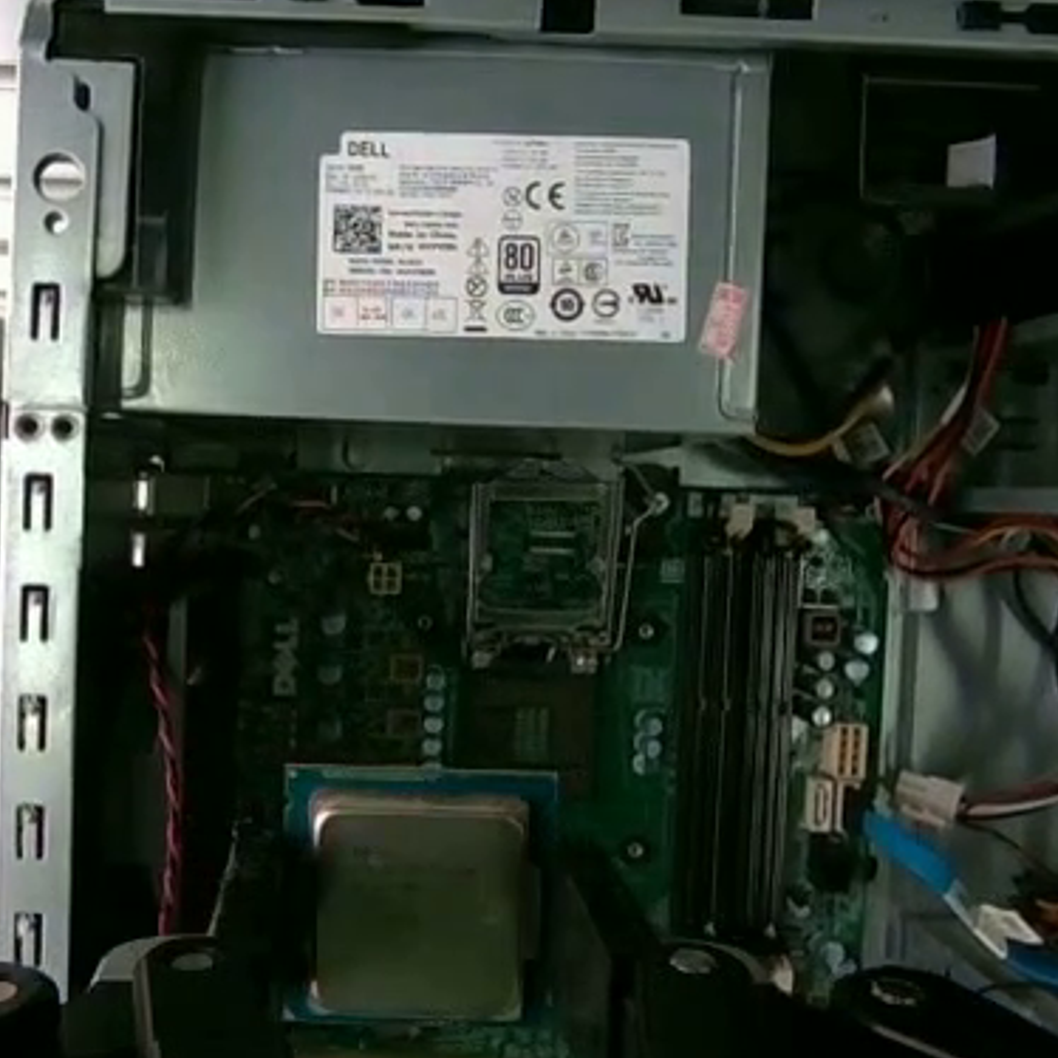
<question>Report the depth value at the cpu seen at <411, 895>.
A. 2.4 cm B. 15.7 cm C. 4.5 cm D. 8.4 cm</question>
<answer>B</answer>
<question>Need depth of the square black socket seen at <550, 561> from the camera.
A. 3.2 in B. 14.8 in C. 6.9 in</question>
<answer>B</answer>
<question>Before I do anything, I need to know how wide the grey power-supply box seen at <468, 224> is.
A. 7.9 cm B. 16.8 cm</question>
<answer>A</answer>
